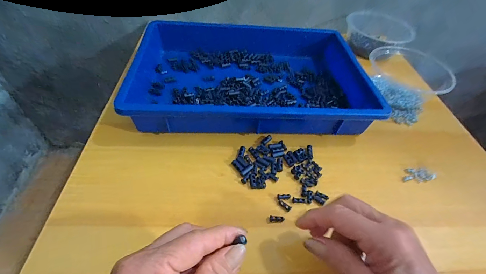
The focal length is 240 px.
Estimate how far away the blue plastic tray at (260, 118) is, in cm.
41.0
